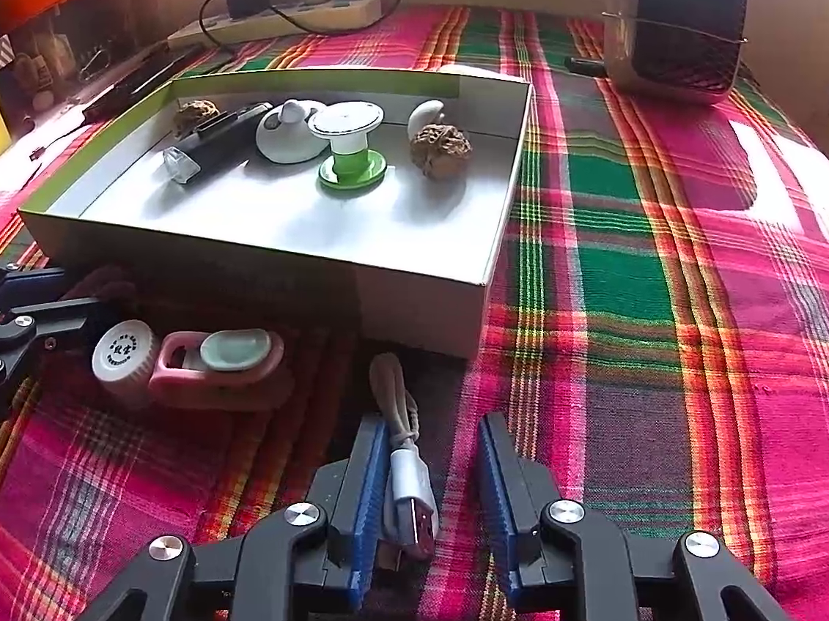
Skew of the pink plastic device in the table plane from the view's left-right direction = 1°
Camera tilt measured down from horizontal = 51°
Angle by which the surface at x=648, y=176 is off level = 0°
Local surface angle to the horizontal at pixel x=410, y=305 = 88°
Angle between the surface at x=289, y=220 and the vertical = 89°
